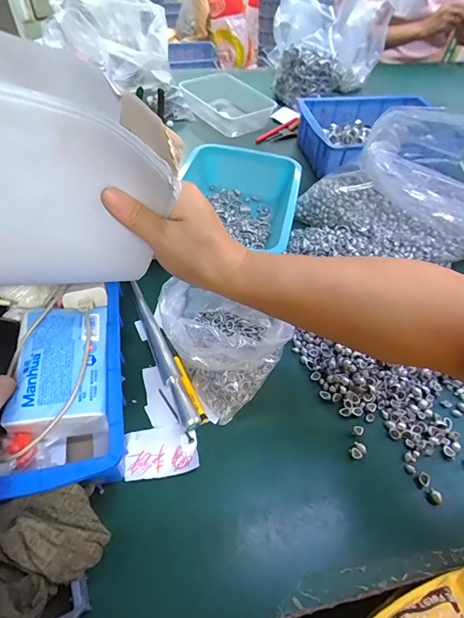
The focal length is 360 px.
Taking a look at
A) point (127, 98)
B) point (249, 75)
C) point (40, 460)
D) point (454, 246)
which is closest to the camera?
point (127, 98)

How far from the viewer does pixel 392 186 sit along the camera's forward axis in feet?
1.67

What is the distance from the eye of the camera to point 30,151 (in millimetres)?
220

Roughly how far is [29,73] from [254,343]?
1.110ft

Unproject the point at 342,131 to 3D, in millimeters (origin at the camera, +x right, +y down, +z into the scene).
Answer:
(227, -365, 737)

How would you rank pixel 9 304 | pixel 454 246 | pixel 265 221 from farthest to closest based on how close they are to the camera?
pixel 265 221, pixel 454 246, pixel 9 304

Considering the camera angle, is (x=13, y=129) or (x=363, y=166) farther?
(x=363, y=166)

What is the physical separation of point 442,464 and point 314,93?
80.0cm

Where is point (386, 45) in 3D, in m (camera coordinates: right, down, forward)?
(0.388, -0.665, 0.904)

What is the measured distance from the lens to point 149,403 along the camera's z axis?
41.3cm

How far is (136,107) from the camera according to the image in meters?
0.20

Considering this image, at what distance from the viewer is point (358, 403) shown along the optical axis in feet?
1.37

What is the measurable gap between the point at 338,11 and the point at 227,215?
58.1 cm

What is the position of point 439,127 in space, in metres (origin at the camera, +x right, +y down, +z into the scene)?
(0.306, -0.267, 0.529)

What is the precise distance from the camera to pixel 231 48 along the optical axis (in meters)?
1.91

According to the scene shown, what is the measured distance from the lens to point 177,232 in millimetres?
253

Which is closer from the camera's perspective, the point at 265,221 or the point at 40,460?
the point at 40,460

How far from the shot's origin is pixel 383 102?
73.1cm

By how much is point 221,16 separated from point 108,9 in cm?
139.4

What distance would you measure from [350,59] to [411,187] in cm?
58.8

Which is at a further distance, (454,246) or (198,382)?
(454,246)

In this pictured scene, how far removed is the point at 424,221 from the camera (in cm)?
53.4

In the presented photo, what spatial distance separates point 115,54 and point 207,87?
23.0 centimetres
